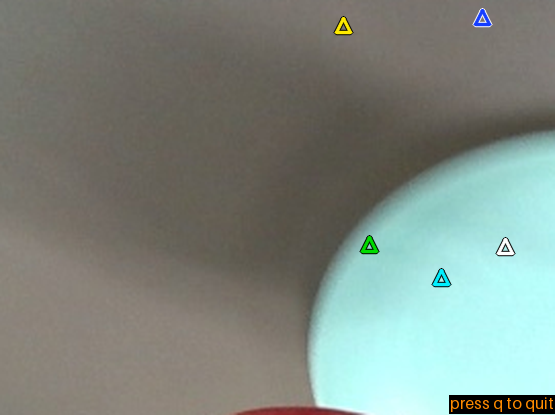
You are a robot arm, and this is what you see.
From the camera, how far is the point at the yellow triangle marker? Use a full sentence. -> The z-distance from the camera to the point at the yellow triangle marker is 278mm.
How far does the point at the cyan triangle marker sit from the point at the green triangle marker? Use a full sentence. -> The point at the green triangle marker and the point at the cyan triangle marker sit about 32mm from each other.
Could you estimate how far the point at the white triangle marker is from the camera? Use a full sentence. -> The point at the white triangle marker appears at a camera distance of 279mm.
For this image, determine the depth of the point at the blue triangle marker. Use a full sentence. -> Along the camera's viewing axis, the point at the blue triangle marker is 257mm out.
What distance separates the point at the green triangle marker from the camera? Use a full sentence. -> The point at the green triangle marker sits 286mm from the camera.
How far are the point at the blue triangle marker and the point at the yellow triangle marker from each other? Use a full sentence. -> The point at the blue triangle marker and the point at the yellow triangle marker sit about 48mm from each other.
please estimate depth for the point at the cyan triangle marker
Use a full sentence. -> Seen from the camera, the point at the cyan triangle marker lies at a depth of 294mm.
